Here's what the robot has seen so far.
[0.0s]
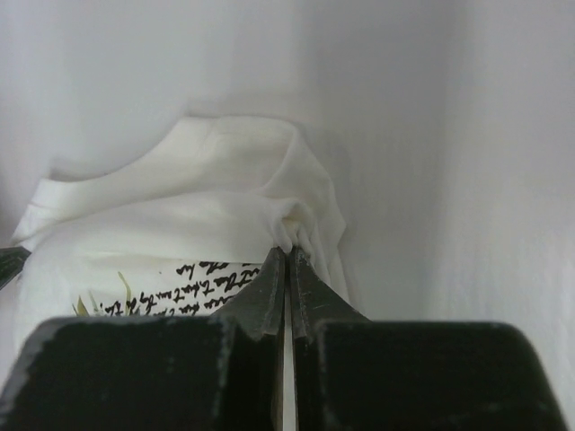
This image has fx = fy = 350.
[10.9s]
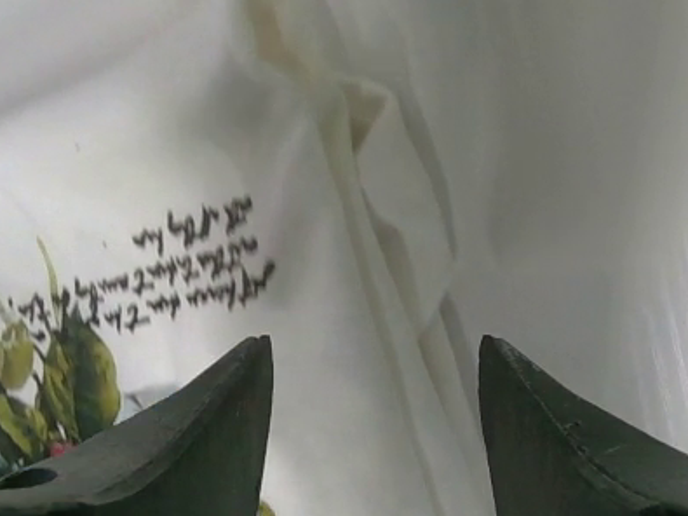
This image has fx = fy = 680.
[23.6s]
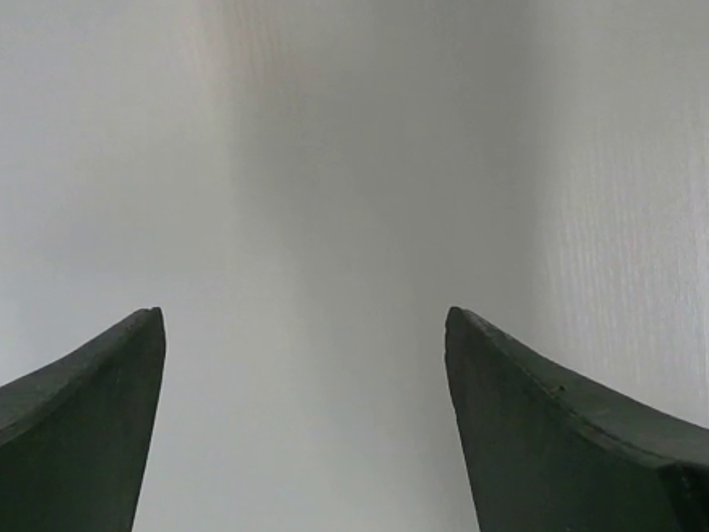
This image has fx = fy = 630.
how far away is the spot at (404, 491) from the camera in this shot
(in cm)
30.4
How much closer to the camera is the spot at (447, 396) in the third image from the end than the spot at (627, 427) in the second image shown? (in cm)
6.0
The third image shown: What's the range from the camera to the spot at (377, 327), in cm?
28.6
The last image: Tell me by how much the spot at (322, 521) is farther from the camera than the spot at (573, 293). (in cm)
7.6
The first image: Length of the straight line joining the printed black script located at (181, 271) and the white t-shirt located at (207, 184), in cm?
5.0
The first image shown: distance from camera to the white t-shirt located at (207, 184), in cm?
19.6
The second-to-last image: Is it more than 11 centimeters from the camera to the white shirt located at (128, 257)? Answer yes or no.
yes
